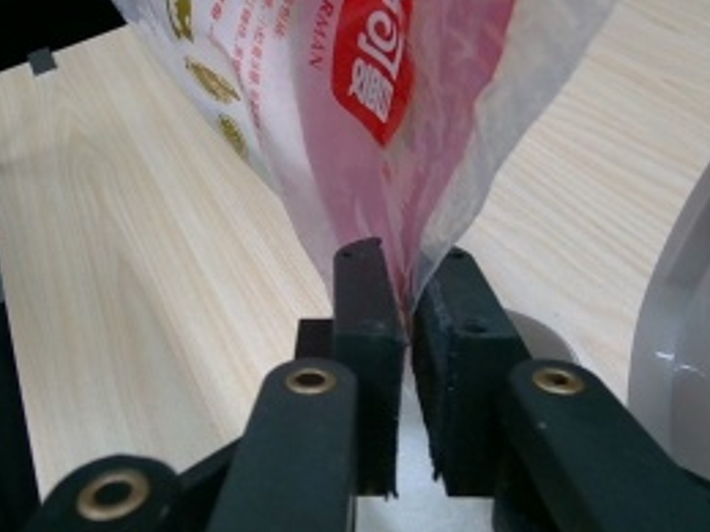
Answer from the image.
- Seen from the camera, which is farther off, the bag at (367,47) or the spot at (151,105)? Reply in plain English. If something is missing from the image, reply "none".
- My answer is the spot at (151,105).
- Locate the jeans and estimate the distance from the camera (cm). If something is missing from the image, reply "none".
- none
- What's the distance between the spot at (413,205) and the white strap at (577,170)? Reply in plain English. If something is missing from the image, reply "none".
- none
